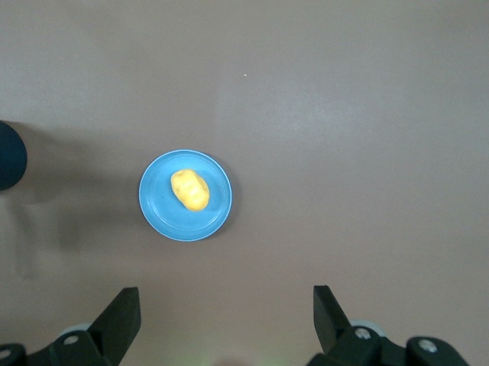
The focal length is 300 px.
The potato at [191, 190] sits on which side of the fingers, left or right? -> Left
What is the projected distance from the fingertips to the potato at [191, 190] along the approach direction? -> Roughly 0.435 m
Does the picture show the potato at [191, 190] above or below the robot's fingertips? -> Above
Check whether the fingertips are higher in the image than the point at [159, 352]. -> Yes
